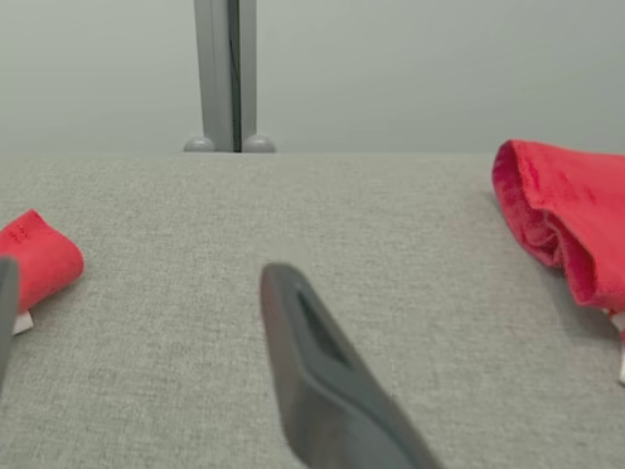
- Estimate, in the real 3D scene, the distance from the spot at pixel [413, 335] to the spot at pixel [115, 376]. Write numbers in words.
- one hundred twenty-four millimetres
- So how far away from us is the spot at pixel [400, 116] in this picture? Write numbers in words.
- seven hundred twelve millimetres
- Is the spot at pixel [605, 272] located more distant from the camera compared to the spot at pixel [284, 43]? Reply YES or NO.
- NO
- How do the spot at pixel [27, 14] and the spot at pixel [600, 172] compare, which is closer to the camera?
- the spot at pixel [600, 172]
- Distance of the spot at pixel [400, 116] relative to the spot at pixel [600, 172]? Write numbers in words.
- three hundred eighty-two millimetres
